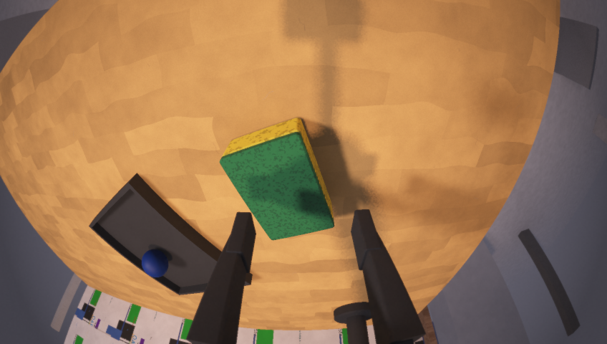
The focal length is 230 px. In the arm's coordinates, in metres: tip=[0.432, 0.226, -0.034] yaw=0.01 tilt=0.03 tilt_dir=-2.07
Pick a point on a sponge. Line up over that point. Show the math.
Sponge: at (280, 180)
Spot straight below the gripper: (303, 184)
Gap right in the image ≈ -0.017 m
Gap up in the image ≈ 0.004 m
Image right, in the arm's axes = (cos(yaw), sin(yaw)) = (cos(0.01), sin(0.01)) = (1.000, 0.010)
Image up, in the arm's axes = (-sin(yaw), cos(yaw)) = (-0.010, 1.000)
Move = gap right × image right + gap up × image up = -0.017 × (1.000, 0.010) + 0.004 × (-0.010, 1.000) = (-0.017, 0.004) m
Goal = tip + move = (0.432, 0.226) + (-0.017, 0.004) = (0.415, 0.230) m
Distance to move = √((-0.017)² + 0.004²) = 0.017 m
Already lined up (within 0.02 m)? 0.017 < 0.02, so yes
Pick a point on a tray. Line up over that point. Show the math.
Tray: at (151, 232)
Spot straight below the gripper: (303, 184)
Gap right in the image ≈ -0.211 m
Gap up in the image ≈ -0.109 m
Image right, in the arm's axes = (cos(yaw), sin(yaw)) = (cos(0.01), sin(0.01)) = (1.000, 0.010)
Image up, in the arm's axes = (-sin(yaw), cos(yaw)) = (-0.010, 1.000)
Move = gap right × image right + gap up × image up = -0.211 × (1.000, 0.010) + (-0.109) × (-0.010, 1.000) = (-0.210, -0.111) m
Goal = tip + move = (0.432, 0.226) + (-0.210, -0.111) = (0.222, 0.115) m
Distance to move = √((-0.210)² + (-0.111)²) = 0.238 m
Already lined up (within 0.02 m)? 0.238 ≥ 0.02, so no
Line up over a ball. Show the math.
Ball: at (154, 263)
Spot straight below the gripper: (303, 184)
Gap right in the image ≈ -0.208 m
Gap up in the image ≈ -0.141 m
Image right, in the arm's axes = (cos(yaw), sin(yaw)) = (cos(0.01), sin(0.01)) = (1.000, 0.010)
Image up, in the arm's axes = (-sin(yaw), cos(yaw)) = (-0.010, 1.000)
Move = gap right × image right + gap up × image up = -0.208 × (1.000, 0.010) + (-0.141) × (-0.010, 1.000) = (-0.207, -0.143) m
Goal = tip + move = (0.432, 0.226) + (-0.207, -0.143) = (0.225, 0.083) m
Distance to move = √((-0.207)² + (-0.143)²) = 0.252 m
Already lined up (within 0.02 m)? 0.252 ≥ 0.02, so no
